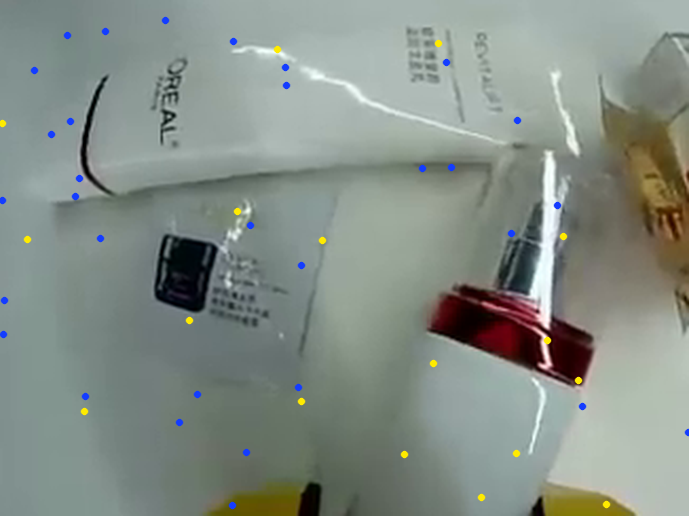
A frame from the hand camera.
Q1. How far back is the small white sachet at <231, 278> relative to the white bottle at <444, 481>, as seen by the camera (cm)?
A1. around 5.8 centimetres

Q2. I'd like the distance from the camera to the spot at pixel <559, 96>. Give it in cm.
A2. around 13.2 centimetres

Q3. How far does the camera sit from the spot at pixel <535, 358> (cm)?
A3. around 8.2 centimetres

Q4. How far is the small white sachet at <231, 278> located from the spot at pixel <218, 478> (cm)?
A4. around 6.5 centimetres

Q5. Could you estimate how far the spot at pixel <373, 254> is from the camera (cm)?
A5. around 13.3 centimetres

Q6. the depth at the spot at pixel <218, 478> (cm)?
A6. around 12.8 centimetres

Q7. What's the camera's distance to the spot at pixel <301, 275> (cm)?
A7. around 13.5 centimetres

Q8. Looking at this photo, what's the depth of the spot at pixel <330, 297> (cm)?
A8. around 13.3 centimetres

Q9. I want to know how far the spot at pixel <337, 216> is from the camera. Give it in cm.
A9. around 13.7 centimetres

